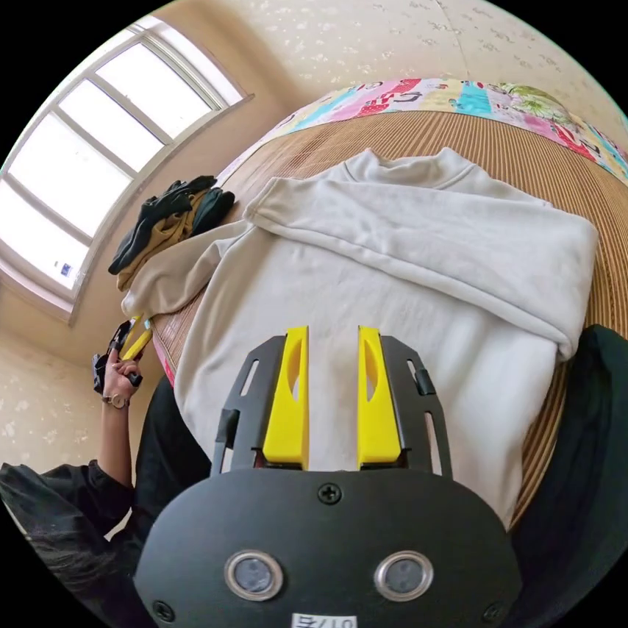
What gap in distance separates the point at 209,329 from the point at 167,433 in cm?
24.4

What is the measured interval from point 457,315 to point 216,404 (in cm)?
26.5

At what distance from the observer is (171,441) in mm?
282

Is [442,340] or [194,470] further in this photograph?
[194,470]

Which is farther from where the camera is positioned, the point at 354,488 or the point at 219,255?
the point at 219,255

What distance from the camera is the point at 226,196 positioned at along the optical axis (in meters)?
0.477

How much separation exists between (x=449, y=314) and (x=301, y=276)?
155mm

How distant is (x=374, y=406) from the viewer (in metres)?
0.071

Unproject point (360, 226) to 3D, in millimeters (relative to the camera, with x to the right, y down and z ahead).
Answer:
(48, -95, 209)

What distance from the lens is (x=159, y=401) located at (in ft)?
1.099

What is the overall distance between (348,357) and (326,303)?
0.196 ft

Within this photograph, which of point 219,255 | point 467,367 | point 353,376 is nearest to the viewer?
point 467,367

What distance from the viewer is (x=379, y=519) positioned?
32 millimetres

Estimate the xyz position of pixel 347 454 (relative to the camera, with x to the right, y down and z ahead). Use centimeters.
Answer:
(2.5, 11.1, 13.8)

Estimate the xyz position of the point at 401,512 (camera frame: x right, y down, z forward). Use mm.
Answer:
(21, 48, 32)

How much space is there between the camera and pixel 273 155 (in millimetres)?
563

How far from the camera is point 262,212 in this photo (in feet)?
0.922

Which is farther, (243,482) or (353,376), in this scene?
(353,376)

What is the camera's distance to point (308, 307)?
21.0 centimetres

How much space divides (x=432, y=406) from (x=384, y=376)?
0.024 m

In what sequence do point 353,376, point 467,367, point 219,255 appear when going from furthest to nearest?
point 219,255 > point 353,376 > point 467,367

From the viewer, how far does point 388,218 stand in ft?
0.646

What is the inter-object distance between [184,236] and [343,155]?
0.378 meters
